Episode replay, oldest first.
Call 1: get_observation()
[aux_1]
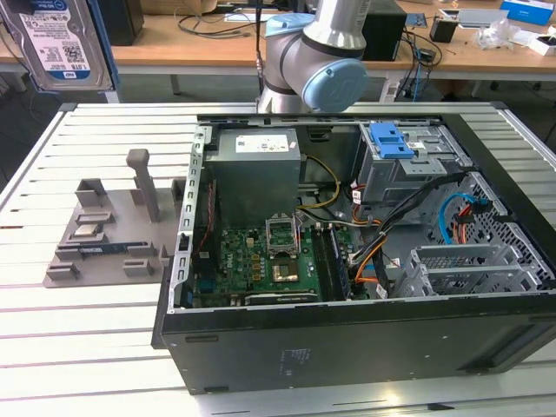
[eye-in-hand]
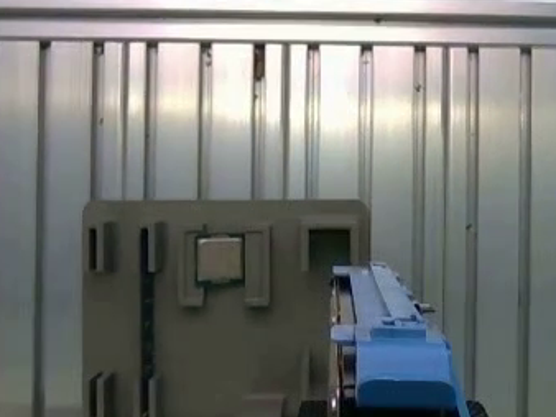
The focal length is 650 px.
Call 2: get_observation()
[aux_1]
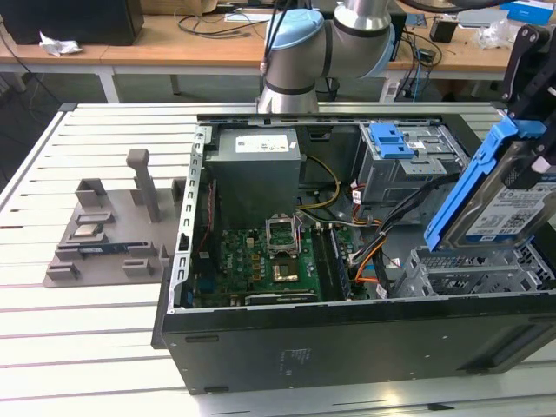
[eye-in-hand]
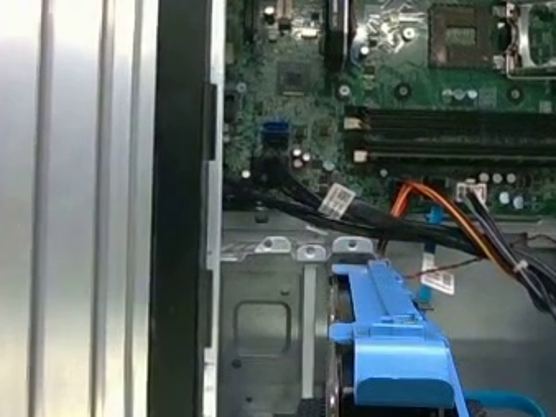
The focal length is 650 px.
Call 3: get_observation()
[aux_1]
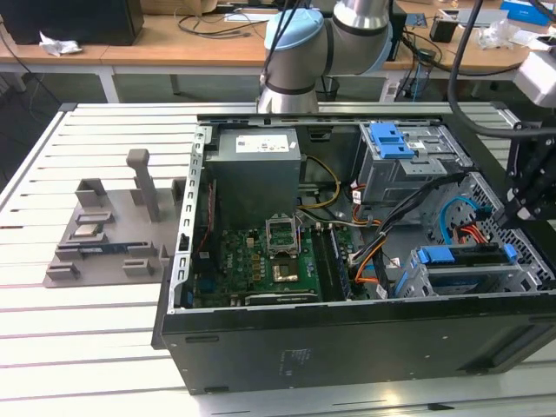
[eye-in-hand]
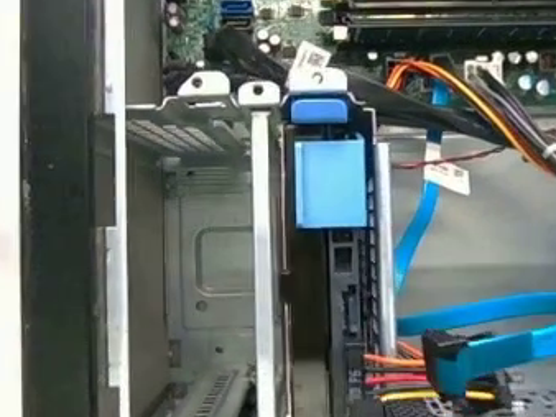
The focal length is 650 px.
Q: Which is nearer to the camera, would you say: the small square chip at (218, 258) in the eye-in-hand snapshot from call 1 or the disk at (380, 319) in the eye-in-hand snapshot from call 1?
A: disk
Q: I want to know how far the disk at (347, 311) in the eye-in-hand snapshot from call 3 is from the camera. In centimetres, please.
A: 20.1
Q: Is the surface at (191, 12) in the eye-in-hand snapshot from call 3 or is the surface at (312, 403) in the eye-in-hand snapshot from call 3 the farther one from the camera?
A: surface at (191, 12) in the eye-in-hand snapshot from call 3
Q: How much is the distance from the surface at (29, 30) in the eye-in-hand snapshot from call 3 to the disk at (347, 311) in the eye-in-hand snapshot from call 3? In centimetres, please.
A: 12.2
